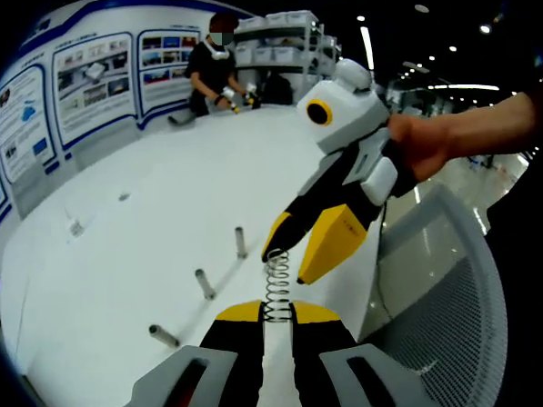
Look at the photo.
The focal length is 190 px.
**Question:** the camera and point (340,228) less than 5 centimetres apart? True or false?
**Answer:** False.

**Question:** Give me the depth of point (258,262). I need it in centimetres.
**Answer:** About 28.6 centimetres.

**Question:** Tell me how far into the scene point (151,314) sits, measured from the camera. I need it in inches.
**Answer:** About 7.7 inches.

